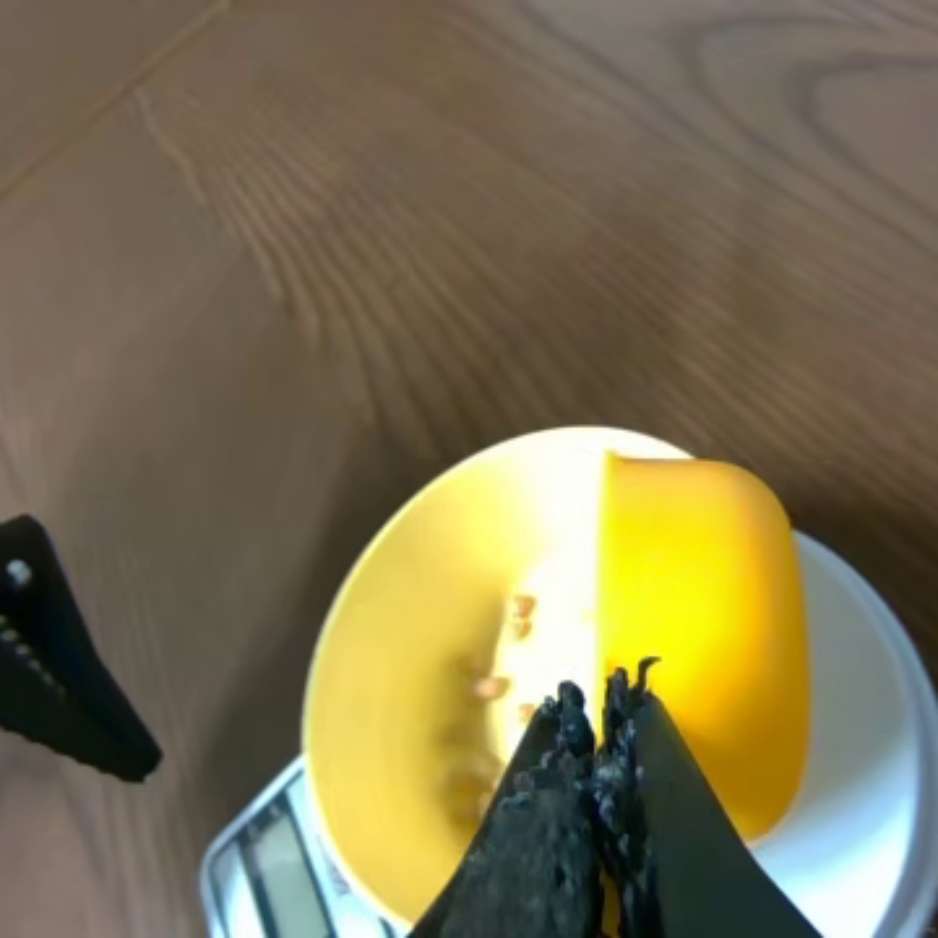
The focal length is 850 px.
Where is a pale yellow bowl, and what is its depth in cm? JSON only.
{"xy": [509, 509], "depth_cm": 23.4}
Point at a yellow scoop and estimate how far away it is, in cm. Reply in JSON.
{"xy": [571, 561], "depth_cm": 23.7}
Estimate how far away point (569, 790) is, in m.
0.08
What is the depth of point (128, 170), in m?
0.65
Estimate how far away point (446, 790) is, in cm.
21.5
